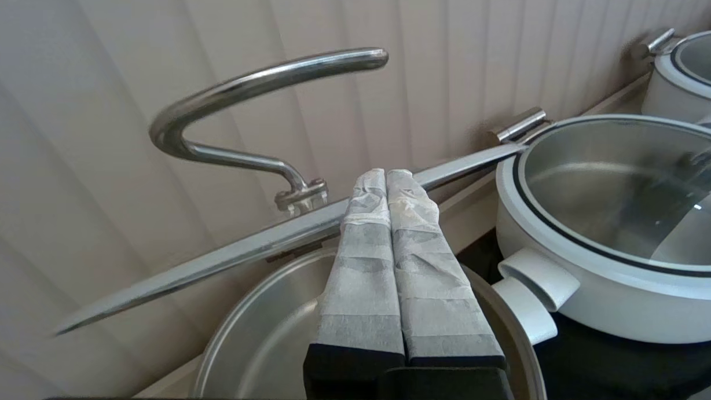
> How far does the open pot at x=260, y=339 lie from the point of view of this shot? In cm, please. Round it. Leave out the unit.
44
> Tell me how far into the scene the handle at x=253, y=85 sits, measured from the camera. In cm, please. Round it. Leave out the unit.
15
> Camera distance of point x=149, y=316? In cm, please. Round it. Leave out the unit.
46
